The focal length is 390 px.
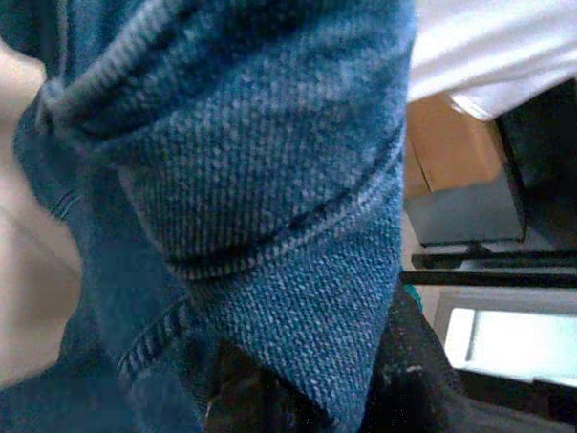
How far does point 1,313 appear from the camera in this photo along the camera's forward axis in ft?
1.891

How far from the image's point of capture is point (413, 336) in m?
0.062

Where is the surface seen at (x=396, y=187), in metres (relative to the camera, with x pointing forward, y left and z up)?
(0.061, -0.017, 0.005)

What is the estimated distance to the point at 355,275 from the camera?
0.186 ft

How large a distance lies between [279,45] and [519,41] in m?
0.592

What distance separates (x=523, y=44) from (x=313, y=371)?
0.608 metres

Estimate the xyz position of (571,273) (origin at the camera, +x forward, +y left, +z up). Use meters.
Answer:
(0.484, -0.356, -0.072)

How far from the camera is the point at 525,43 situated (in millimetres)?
508

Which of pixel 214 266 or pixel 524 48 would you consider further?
pixel 524 48

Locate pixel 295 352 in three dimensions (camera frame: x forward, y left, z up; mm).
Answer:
(54, -1, -19)

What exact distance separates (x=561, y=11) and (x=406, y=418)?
600 mm

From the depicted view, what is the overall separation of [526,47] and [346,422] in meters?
0.610

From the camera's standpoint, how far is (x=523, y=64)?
1.739 feet

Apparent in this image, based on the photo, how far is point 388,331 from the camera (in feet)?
0.205

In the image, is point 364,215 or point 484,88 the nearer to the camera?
point 364,215

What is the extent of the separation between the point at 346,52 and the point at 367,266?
0.031m

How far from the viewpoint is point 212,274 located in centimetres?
5.6

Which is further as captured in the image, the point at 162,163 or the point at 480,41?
the point at 480,41

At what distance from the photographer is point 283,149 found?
2.07 inches

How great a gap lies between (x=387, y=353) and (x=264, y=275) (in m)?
0.023

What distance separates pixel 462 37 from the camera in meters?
0.527
